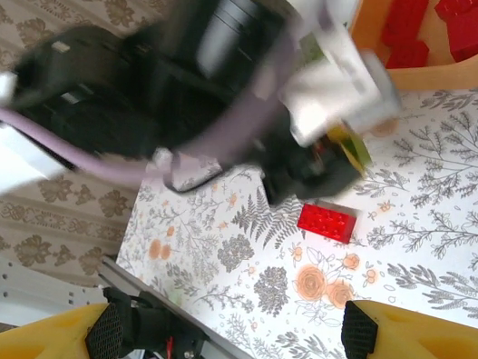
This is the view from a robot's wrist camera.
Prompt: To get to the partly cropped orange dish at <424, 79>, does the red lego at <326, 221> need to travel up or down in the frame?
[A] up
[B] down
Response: A

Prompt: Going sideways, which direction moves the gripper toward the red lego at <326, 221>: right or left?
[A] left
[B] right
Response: B

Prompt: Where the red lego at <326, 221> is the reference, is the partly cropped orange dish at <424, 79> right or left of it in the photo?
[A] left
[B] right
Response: B

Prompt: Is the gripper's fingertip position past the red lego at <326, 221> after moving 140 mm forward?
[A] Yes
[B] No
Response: B

